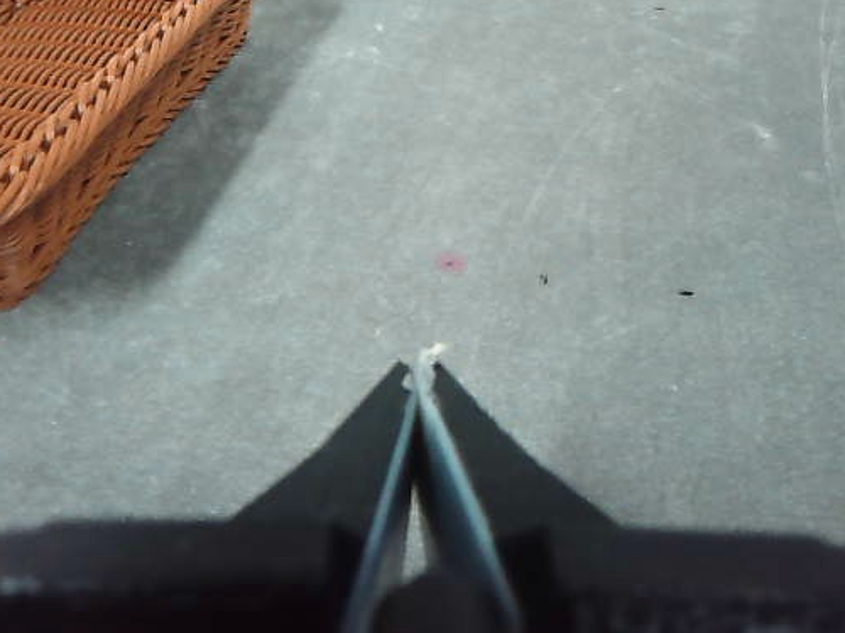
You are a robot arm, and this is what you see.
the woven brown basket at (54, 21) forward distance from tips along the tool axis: 0.33m
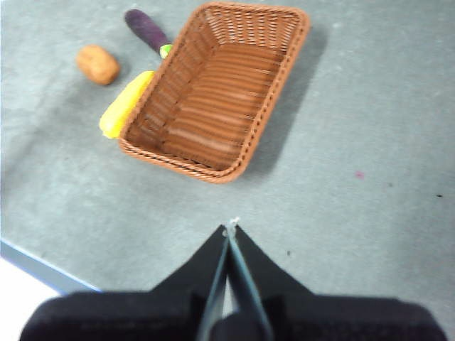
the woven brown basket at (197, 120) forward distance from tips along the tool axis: 0.38m
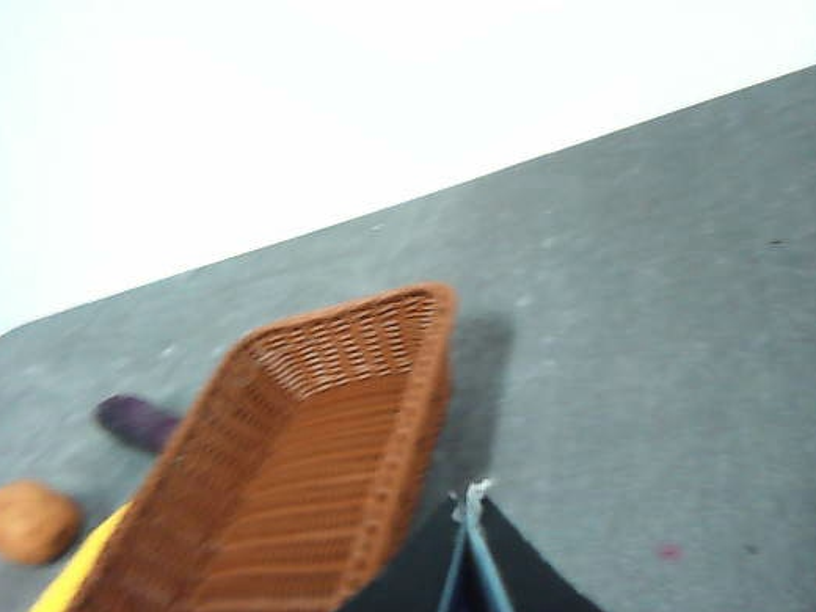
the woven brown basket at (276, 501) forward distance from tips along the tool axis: 0.30m
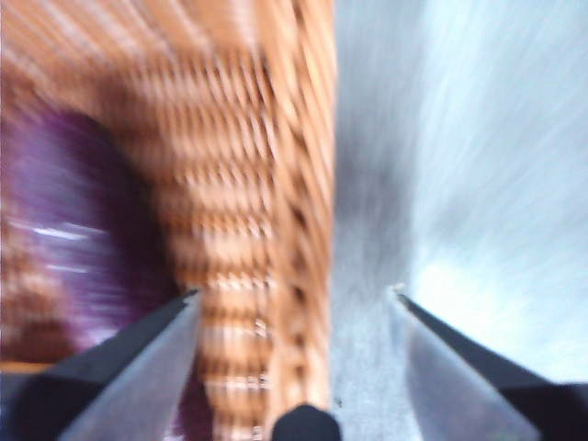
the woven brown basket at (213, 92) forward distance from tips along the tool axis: 0.07m
